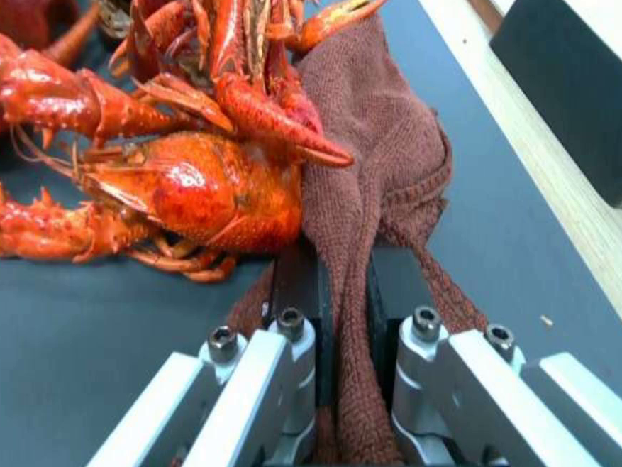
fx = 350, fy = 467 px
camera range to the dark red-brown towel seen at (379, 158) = 5.2 in.
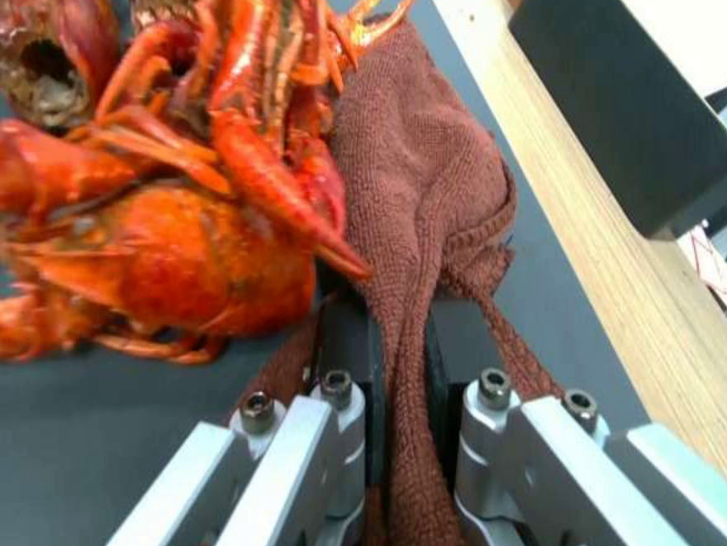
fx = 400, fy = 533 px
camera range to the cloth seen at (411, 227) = 4.8 in.
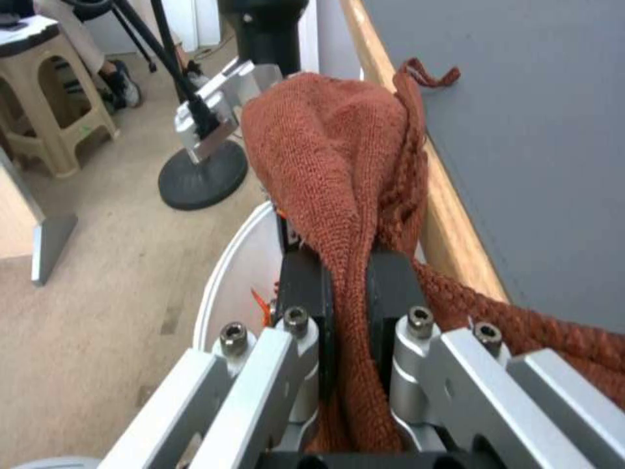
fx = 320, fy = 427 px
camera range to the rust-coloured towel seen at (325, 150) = 5.0 in.
